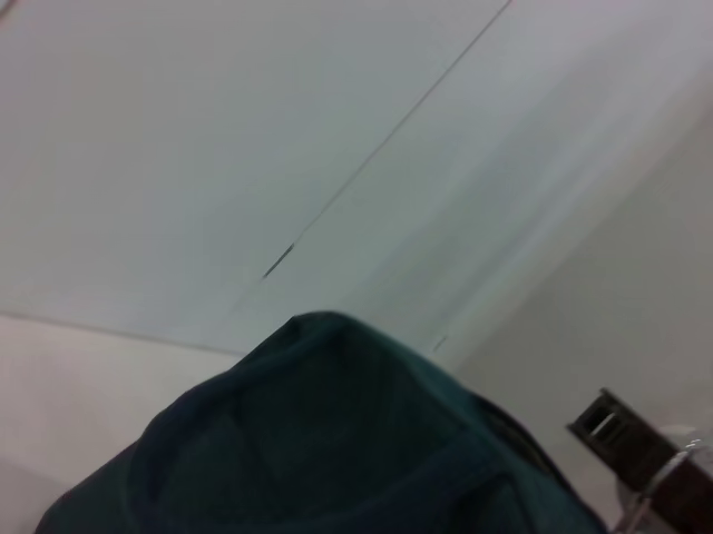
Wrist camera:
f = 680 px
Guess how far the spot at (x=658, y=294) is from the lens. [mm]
Looks like 1479 mm.
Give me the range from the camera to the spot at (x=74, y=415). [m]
I'd estimate 0.442 m.
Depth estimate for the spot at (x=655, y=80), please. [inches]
Maybe 41.2 in.
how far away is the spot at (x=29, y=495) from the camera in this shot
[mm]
Around 354 mm.
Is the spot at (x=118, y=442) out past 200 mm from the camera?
yes
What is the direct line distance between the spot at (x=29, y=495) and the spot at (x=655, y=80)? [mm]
About 1023 mm.
